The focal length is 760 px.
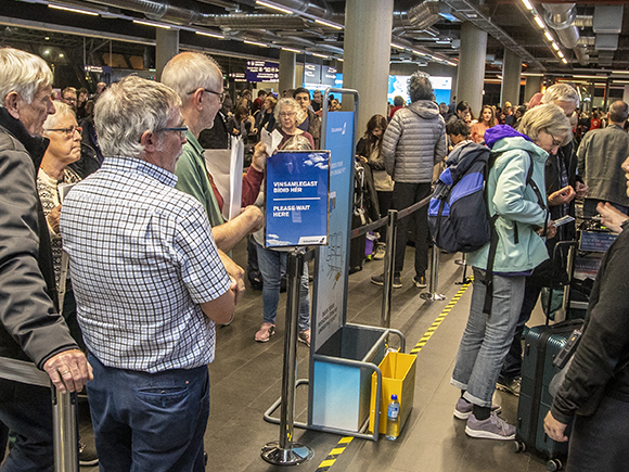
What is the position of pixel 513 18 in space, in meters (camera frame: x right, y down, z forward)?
(5.37, -5.77, 20.80)

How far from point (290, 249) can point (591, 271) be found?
256 centimetres

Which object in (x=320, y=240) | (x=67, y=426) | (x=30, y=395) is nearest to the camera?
(x=67, y=426)

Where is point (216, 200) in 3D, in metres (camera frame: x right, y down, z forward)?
(-0.36, -0.13, 2.96)

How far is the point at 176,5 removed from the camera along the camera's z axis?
19972 mm

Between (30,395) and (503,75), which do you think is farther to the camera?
(503,75)

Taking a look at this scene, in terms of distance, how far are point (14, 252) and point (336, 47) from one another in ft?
88.7

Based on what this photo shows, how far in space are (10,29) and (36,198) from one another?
23.8 meters

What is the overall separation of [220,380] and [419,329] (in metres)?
1.96

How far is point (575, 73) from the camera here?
3733cm

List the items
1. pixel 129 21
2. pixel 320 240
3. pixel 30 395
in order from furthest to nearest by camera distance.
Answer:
1. pixel 129 21
2. pixel 320 240
3. pixel 30 395

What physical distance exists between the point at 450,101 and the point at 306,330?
19.2 m

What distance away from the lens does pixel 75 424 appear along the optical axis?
206cm

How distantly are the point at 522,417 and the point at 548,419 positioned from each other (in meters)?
1.79

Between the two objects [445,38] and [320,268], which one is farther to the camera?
[445,38]

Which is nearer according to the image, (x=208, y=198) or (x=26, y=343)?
(x=26, y=343)

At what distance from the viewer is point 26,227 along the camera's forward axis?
2.28 m

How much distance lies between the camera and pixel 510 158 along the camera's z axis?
3.85 m

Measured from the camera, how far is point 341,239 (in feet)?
13.5

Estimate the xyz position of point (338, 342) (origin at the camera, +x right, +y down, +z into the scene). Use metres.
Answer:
(0.14, 0.60, 4.28)

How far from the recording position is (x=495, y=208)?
153 inches

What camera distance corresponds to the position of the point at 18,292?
2143mm

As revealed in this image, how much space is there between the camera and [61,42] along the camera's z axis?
2555 centimetres
